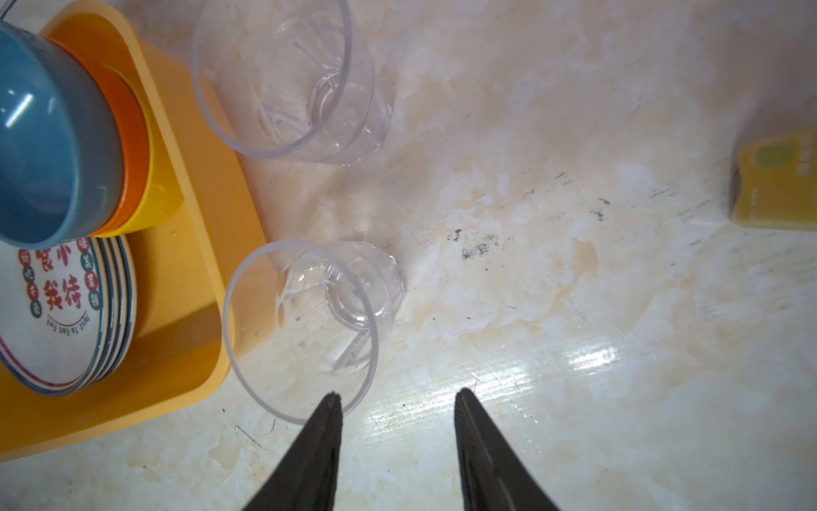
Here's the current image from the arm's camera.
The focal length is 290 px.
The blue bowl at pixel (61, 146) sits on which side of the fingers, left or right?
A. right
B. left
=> B. left
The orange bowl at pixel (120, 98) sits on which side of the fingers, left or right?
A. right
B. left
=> B. left
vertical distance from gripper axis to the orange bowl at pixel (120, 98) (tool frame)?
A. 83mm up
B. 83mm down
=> A. 83mm up
